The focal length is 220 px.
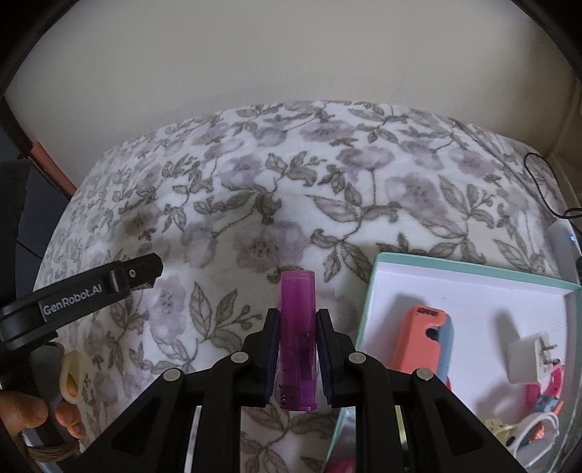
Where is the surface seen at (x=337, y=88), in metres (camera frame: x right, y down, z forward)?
(0.075, -0.299, 0.311)

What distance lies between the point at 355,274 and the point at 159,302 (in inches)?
8.08

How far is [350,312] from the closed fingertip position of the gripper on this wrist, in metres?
0.063

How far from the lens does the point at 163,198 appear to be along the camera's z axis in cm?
28.3

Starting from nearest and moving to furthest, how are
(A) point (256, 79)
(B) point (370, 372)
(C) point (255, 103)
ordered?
(B) point (370, 372), (A) point (256, 79), (C) point (255, 103)

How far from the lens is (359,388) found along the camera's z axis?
63mm

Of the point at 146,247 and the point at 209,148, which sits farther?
the point at 209,148

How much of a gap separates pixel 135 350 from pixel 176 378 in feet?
0.670

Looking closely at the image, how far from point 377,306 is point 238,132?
13.04 inches

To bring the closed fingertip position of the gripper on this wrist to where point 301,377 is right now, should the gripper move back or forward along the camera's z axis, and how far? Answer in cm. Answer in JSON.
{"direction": "back", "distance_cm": 2.5}

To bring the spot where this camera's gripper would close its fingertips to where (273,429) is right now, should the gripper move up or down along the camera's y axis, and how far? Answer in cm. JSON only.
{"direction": "down", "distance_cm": 10.4}

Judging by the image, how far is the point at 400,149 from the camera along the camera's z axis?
0.241 metres

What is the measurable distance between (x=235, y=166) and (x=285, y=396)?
0.273m

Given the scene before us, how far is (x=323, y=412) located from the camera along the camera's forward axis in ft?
0.468

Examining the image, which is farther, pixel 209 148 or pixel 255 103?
pixel 255 103

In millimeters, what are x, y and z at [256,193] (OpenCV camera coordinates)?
(-42, -70, 239)

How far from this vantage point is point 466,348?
5.32 inches

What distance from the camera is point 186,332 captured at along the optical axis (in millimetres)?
191

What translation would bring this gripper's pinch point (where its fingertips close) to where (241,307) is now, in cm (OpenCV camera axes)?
(-4.9, 0.9, 6.4)

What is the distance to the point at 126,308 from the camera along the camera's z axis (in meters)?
0.216

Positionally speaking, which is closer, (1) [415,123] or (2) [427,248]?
(2) [427,248]

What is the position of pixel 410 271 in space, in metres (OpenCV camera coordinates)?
(0.095, 0.012, 0.167)

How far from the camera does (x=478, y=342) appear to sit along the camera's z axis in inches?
5.27

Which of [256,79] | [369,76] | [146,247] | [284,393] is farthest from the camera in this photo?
[256,79]

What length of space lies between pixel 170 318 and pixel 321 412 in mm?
169

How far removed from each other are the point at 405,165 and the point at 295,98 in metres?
0.255

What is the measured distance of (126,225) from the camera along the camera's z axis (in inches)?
10.97
